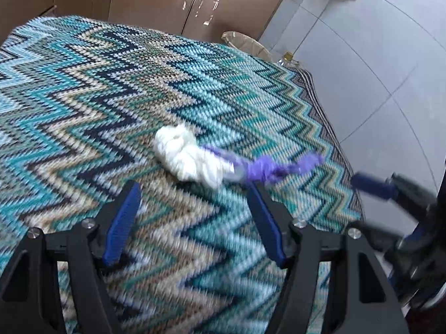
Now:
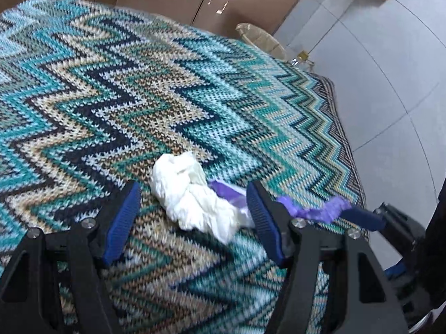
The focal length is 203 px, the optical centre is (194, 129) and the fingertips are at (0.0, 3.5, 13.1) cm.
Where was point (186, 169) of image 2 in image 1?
[180, 134]
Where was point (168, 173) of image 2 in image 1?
[167, 136]
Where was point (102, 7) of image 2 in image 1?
[103, 22]
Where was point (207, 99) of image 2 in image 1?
[195, 90]
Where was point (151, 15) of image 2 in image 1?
[144, 28]
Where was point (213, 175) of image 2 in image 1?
[204, 144]
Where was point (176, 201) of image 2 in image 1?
[174, 155]
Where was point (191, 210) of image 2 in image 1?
[186, 161]
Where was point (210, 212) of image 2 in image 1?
[201, 161]
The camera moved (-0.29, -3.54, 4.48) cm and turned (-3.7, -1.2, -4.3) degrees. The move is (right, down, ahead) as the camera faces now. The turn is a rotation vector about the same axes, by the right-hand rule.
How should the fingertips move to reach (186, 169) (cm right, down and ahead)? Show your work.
Same point in image 1: (180, 134)
Lens distortion: small
With the camera's turn undone = (180, 134) rotated by (3.7, 1.2, 4.3) degrees = (184, 120)
Shift in y = 120 − 169 = -49 px
Pixels from centre = 120 − 129 = -9 px
Depth = (focal length × move down − pixels from centre × move ahead) / shift = (203 × (-3.54) − (-9) × 4.48) / (-49) = (-718.62 − (-40.32)) / (-49) = -678.3 / (-49) = 13.8 cm
Right of the camera = (x − centre x) × depth / focal length = (186 − 194) × 13.8 / 203 = -0.5 cm
Down from the camera = (y − centre y) × depth / focal length = (169 − 129) × 13.8 / 203 = 2.7 cm
From the fingertips = (right, down, depth) − fingertips = (-0.5, 2.7, 13.8) − (0.0, 3.5, 13.1) = (-0.5, -0.8, 0.7) cm
Is that point where the fingertips would close? maybe
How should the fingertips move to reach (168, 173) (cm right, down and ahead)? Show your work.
Same point in image 1: (167, 136)
Lens distortion: small
With the camera's turn undone = (167, 136) rotated by (3.7, 1.2, 4.3) degrees = (171, 121)
Shift in y = 121 − 173 = -52 px
Pixels from centre = 121 − 129 = -8 px
Depth = (focal length × move down − pixels from centre × move ahead) / shift = (203 × (-3.54) − (-8) × 4.48) / (-52) = (-718.62 − (-35.84)) / (-52) = -682.78 / (-52) = 13.1 cm
Right of the camera = (x − centre x) × depth / focal length = (168 − 194) × 13.1 / 203 = -1.7 cm
Down from the camera = (y − centre y) × depth / focal length = (173 − 129) × 13.1 / 203 = 2.8 cm
From the fingertips = (right, down, depth) − fingertips = (-1.7, 2.8, 13.1) − (0.0, 3.5, 13.1) = (-1.7, -0.7, 0.0) cm
Is that point where the fingertips would close? yes
